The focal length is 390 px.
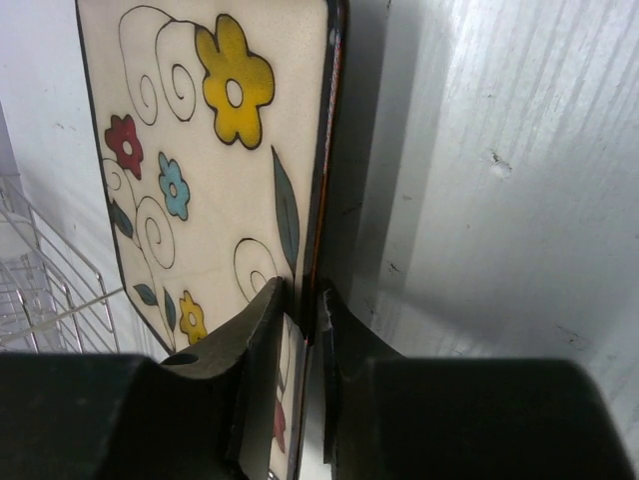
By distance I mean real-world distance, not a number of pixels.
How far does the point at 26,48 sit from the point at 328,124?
1.267ft

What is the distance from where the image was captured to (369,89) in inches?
4.88

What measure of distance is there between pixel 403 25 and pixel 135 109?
0.165 meters

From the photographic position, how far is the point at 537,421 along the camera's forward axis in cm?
3.1

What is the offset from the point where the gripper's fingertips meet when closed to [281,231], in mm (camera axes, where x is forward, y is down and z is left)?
(10, -22, 9)

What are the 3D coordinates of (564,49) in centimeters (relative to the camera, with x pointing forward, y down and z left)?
(8.7, -4.4, -5.5)

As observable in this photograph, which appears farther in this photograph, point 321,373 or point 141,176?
point 141,176

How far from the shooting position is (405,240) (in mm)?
131

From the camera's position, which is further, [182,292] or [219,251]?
[182,292]

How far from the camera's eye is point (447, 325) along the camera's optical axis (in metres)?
0.129

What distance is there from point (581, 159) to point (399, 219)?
2.12 inches

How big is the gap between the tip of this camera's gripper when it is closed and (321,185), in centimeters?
4.1

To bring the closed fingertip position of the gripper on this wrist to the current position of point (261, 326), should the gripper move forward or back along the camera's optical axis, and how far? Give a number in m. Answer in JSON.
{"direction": "back", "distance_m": 0.052}

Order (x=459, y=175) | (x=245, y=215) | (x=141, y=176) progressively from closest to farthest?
1. (x=459, y=175)
2. (x=245, y=215)
3. (x=141, y=176)

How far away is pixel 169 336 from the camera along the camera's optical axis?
278 millimetres

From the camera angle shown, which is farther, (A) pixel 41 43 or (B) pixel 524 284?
(A) pixel 41 43

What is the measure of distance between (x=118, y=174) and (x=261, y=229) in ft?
0.470

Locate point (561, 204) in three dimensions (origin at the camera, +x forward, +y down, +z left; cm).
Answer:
(9.6, -1.0, -6.0)

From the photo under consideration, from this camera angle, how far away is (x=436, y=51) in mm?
106

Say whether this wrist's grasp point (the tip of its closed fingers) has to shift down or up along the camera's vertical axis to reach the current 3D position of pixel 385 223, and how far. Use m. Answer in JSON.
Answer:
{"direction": "up", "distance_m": 0.024}

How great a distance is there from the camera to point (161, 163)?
8.44 inches

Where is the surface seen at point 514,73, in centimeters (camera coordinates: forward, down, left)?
(9.5, -4.2, -4.8)

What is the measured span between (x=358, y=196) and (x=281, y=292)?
43 mm

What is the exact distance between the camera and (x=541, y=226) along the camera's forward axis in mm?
101

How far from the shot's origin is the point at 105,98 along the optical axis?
0.773 ft

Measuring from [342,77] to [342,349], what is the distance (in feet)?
0.295

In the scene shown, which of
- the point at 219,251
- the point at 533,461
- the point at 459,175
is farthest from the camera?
the point at 219,251
